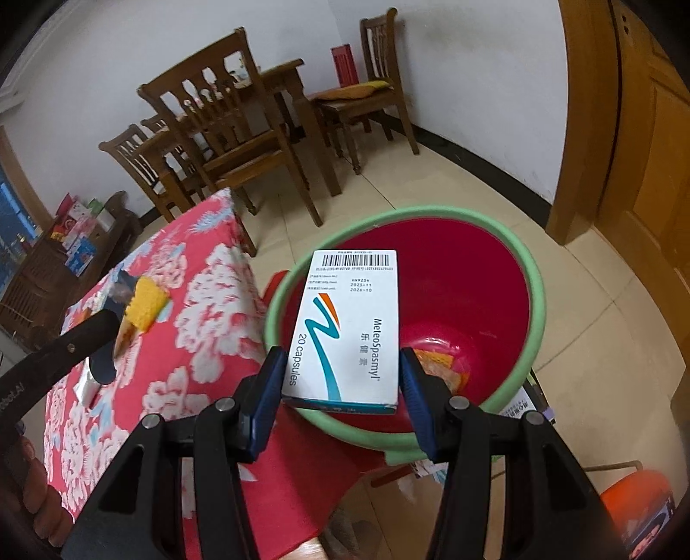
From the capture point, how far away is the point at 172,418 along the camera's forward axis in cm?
17.2

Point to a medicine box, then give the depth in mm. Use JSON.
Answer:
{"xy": [349, 327], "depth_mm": 120}

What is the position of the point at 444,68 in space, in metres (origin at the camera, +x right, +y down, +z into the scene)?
(0.482, -1.028, 0.867)

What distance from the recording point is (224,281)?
26.0 centimetres

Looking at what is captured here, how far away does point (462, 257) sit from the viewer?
0.284m

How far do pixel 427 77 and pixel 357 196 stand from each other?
79.6cm

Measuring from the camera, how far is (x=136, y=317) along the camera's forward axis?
0.244 m

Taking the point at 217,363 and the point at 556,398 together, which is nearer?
the point at 217,363

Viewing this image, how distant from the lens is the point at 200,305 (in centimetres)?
25.1

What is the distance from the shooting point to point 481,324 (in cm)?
32.9

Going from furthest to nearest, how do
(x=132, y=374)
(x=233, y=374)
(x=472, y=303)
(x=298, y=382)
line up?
(x=472, y=303) > (x=132, y=374) > (x=233, y=374) > (x=298, y=382)

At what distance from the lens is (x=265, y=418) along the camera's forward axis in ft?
0.258

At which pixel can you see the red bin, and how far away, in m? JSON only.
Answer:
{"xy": [486, 302], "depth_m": 0.290}

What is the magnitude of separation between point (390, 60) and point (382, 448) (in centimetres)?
153.2

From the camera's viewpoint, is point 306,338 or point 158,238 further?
point 158,238

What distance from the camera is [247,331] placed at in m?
0.215

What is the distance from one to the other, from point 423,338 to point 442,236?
0.678 feet

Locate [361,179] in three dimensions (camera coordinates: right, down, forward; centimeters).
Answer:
(10.5, -59.2, 139.7)

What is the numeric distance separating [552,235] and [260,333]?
42.32 inches
